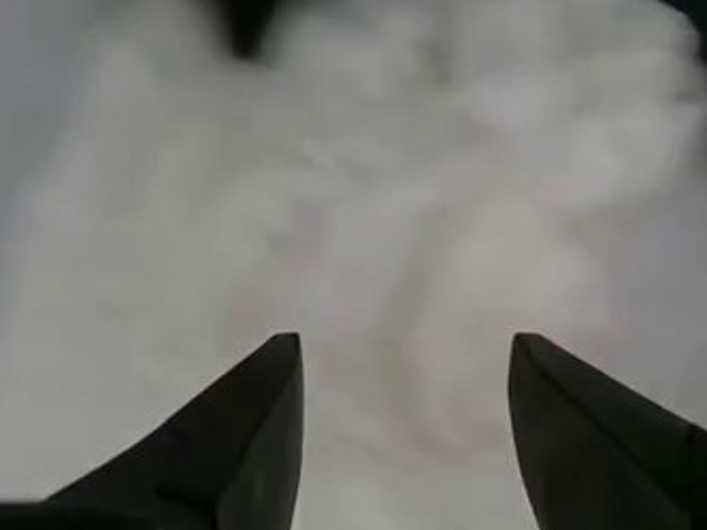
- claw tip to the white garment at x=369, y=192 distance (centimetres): 13.6
